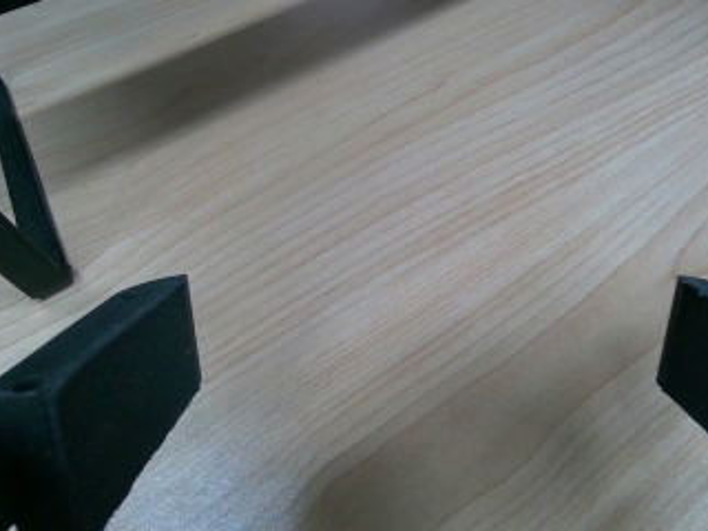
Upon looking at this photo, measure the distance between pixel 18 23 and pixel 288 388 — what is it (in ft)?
0.719

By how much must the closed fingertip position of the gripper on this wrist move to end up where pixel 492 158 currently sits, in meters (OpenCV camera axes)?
(0.018, -0.034, 0.002)

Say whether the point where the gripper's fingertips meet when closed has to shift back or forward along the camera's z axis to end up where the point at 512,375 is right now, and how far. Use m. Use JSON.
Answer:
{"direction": "back", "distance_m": 0.033}

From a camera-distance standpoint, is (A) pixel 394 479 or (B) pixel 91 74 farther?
(B) pixel 91 74

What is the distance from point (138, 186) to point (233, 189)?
0.027 meters

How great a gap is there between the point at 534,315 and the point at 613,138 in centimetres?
5.7

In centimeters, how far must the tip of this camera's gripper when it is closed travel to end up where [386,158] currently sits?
3.6

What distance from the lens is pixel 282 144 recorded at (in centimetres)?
13.0

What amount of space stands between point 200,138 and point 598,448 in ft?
0.400

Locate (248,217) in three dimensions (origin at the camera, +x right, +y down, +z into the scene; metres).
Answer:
(-0.024, -0.011, 0.113)

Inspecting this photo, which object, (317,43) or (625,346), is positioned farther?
(317,43)

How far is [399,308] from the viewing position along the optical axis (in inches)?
3.61

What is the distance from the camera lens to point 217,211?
0.116 m

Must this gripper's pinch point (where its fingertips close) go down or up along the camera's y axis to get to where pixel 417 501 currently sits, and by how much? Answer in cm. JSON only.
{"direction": "down", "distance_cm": 2.7}

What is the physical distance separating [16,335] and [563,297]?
10.9 centimetres

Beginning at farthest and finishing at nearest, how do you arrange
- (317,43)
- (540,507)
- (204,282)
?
(317,43), (204,282), (540,507)

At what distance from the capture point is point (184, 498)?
7.6 cm

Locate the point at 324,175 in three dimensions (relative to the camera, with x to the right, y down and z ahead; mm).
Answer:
(-7, -22, 119)

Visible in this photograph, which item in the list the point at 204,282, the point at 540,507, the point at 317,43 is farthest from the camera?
the point at 317,43

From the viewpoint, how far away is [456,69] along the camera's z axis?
14.2cm

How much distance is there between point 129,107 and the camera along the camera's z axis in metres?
0.153

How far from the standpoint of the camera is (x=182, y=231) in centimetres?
11.4

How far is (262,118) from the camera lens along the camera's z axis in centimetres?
13.9

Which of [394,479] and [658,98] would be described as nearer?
[394,479]

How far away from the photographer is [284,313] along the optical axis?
0.095 meters

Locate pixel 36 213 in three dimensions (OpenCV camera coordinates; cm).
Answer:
(-7.8, -1.3, 12.2)

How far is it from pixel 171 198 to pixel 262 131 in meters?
0.031
